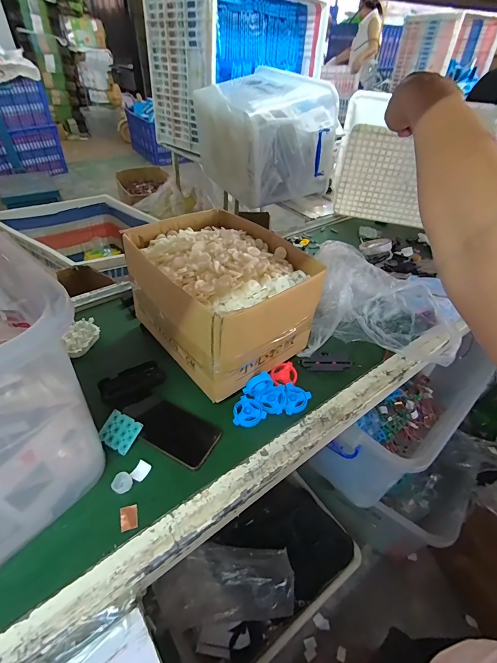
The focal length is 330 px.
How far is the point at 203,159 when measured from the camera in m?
1.341

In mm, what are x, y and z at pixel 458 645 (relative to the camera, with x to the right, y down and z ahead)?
(246, 367, 387)

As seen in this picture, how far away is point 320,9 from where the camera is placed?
166.8 cm

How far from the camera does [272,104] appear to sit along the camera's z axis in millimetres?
1034

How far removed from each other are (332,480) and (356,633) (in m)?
0.430

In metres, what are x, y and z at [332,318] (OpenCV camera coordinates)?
(0.181, -0.027, 0.715)

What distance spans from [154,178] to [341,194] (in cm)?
157.1

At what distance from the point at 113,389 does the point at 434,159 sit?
548 millimetres

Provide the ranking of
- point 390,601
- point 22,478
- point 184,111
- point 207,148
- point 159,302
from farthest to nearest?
point 184,111, point 207,148, point 390,601, point 159,302, point 22,478

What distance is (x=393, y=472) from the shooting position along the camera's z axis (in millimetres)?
654

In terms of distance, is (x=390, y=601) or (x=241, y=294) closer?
(x=241, y=294)

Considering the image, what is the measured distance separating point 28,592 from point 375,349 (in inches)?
25.81

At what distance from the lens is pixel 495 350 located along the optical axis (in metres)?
0.227

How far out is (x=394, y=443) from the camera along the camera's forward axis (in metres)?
0.917

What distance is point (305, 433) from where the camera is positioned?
528mm

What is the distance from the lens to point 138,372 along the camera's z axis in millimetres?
602

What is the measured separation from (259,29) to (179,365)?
180.3 cm

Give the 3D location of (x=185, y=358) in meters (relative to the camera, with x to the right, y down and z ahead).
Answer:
(-0.107, 0.045, 0.558)

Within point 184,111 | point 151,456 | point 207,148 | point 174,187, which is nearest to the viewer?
point 151,456

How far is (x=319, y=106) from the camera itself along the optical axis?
117.5 cm

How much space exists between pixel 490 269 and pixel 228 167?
1.108 m

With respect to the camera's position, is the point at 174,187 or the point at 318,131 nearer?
the point at 318,131

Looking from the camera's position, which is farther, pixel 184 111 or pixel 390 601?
pixel 184 111
